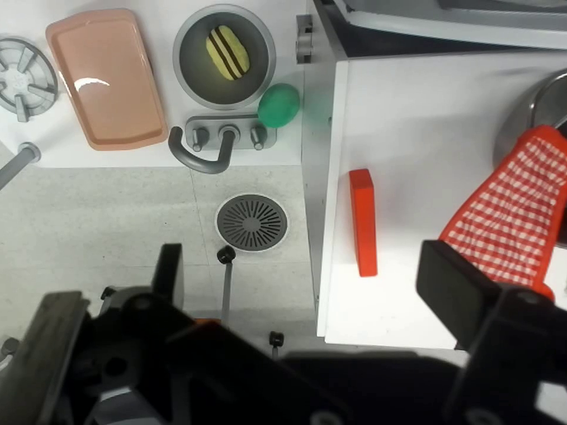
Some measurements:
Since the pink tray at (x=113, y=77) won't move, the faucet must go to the left in the image to meet it.
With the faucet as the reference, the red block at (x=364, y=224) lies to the right in the picture.
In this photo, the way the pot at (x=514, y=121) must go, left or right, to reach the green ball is left.
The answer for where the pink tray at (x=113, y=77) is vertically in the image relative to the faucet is up.
